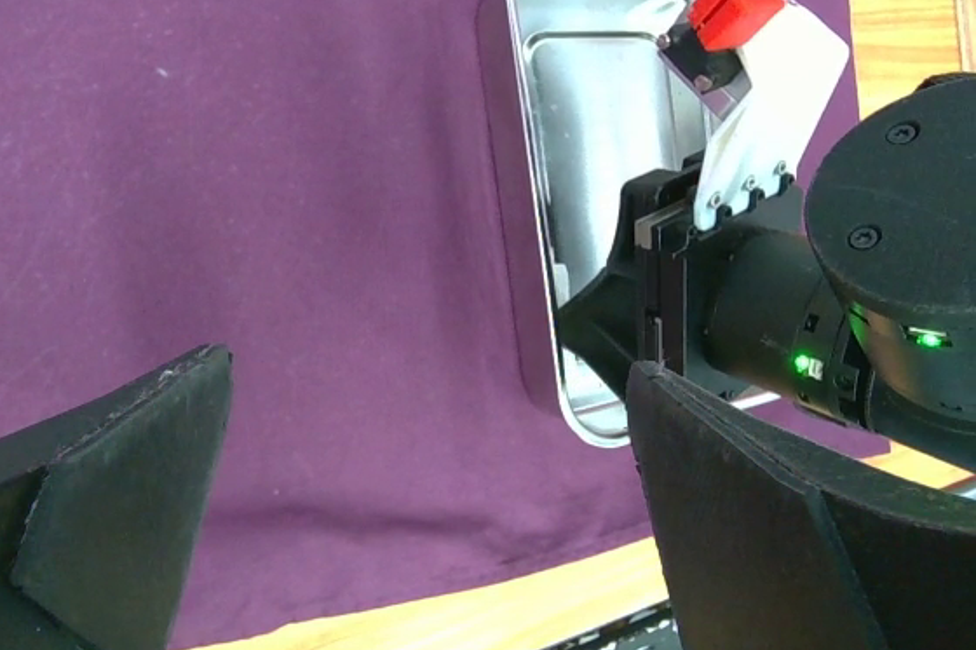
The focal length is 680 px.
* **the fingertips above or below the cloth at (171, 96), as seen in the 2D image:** below
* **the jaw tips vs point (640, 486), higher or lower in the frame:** higher
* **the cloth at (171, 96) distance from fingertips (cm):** 20
